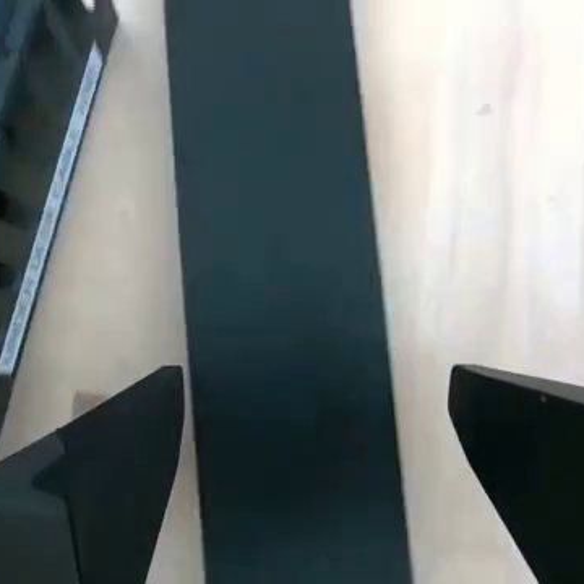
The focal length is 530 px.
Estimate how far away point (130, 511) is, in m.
0.076
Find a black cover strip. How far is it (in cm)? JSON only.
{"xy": [281, 261], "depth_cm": 11.7}
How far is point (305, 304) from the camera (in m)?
0.116
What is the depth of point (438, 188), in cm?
14.4
